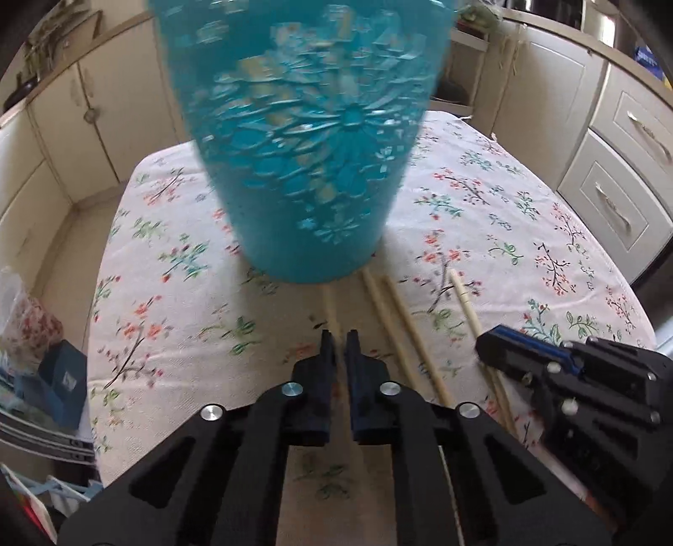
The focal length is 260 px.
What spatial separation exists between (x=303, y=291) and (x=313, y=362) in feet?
0.186

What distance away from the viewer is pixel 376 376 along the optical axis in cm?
9.2

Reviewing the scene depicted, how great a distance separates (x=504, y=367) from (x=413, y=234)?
0.364ft

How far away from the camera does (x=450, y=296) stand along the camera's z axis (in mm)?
151

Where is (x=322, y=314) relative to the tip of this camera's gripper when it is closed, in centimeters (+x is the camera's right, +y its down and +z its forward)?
(-0.6, -1.2, 1.1)

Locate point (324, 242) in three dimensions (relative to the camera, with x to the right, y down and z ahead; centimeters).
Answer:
(-0.5, -1.4, 12.3)

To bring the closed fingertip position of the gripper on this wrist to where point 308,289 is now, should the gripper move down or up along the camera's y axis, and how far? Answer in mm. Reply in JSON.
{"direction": "up", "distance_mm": 25}

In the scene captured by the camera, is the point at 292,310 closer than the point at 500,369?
No

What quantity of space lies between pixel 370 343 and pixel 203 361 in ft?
0.295

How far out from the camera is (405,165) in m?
0.114

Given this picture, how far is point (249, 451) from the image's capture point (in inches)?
2.07

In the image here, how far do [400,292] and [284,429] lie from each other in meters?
0.108

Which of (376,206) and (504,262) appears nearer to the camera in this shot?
(376,206)

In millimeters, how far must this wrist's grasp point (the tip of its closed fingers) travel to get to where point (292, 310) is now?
30

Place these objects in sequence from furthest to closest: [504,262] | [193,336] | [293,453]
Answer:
[504,262] → [193,336] → [293,453]

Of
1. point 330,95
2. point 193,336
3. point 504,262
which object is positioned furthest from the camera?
point 504,262

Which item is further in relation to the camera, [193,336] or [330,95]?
[193,336]

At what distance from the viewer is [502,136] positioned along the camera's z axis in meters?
0.644

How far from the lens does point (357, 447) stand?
0.099m

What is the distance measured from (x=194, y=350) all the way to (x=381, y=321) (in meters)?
0.105

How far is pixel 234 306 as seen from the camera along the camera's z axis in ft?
0.462

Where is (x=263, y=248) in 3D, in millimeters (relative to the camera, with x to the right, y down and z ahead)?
(-38, -13, 132)

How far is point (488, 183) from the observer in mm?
232

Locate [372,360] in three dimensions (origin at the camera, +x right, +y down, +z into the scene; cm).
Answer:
(1.6, 3.6, 10.2)

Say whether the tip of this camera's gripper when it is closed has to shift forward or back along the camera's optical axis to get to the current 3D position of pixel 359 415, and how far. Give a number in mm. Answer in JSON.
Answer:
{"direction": "back", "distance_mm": 58}

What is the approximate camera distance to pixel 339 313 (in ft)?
0.467

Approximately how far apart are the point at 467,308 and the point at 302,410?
0.118 m
